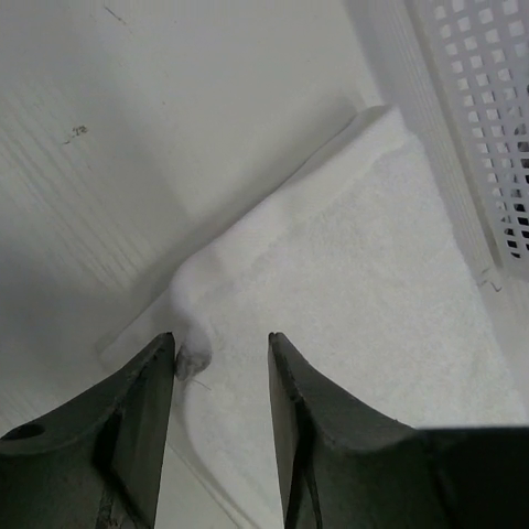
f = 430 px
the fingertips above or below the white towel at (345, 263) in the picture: below
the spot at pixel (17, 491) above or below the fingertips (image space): below
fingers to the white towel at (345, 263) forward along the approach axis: 3 inches
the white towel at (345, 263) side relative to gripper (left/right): right
